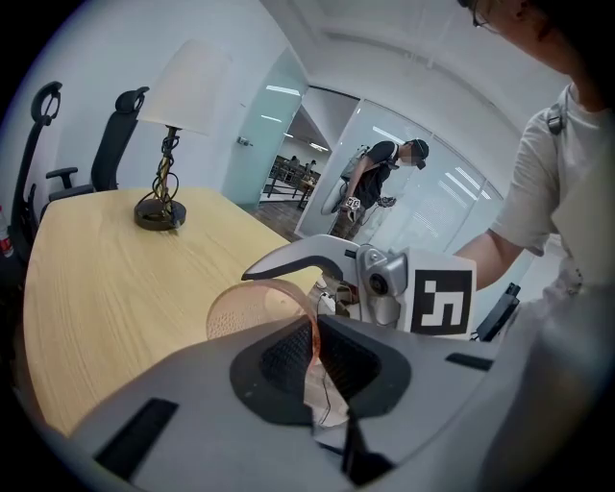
How far back from the lens is the spot at pixel 212,235?
A. 0.31 m B. 0.20 m
A
How far back from the lens is the spot at pixel 422,182?
A. 4.80 m B. 2.75 m C. 1.57 m
C
How far back from the lens is the spot at pixel 244,126?
A. 1.91 m B. 3.94 m C. 1.33 m D. 2.74 m
C
How far back from the lens is the spot at pixel 289,195?
A. 2.71 m B. 6.14 m C. 4.08 m
C
How far back from the lens is the spot at pixel 281,249?
A. 0.13 m B. 0.27 m C. 0.55 m
A
How far back from the lens is the spot at pixel 273,185?
A. 3.09 m B. 1.46 m C. 6.53 m
A
